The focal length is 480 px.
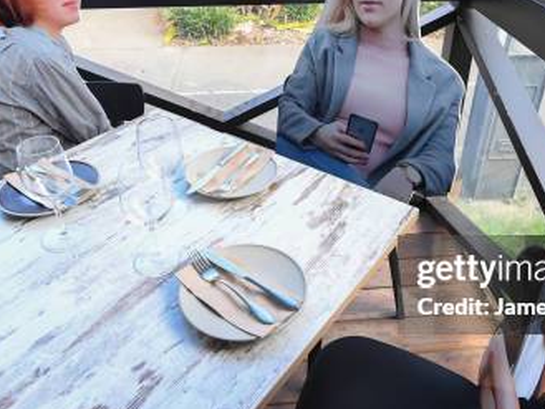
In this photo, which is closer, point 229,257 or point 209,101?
point 229,257

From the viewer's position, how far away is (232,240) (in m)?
1.04

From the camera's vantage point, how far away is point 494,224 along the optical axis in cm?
237

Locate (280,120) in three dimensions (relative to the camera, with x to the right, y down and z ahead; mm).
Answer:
(32, -293, 1654)

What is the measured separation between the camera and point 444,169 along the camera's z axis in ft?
4.85

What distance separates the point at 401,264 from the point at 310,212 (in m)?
1.10

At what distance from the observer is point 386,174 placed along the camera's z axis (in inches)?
59.2

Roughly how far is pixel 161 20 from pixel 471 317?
1.85 meters

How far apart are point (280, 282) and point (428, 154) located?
2.64 ft

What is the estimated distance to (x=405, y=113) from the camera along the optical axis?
1.52 m

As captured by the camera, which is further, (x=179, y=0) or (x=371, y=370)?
(x=179, y=0)

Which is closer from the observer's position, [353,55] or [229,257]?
[229,257]

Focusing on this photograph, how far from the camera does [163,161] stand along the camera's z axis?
4.19 ft

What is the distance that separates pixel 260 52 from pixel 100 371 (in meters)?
1.86

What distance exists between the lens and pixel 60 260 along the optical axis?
1.01 m

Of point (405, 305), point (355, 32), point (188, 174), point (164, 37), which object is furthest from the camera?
point (164, 37)

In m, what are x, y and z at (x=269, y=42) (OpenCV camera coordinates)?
(-0.01, -0.79, 2.30)

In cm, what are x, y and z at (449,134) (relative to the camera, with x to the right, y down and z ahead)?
(57, -22, 150)

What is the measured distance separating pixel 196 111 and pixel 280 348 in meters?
1.68

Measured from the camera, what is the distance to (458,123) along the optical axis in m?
1.52

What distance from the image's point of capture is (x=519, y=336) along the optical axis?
32.5 inches

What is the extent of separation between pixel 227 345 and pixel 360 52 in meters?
1.06

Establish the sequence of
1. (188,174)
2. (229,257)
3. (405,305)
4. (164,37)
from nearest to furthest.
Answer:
(229,257) → (188,174) → (405,305) → (164,37)
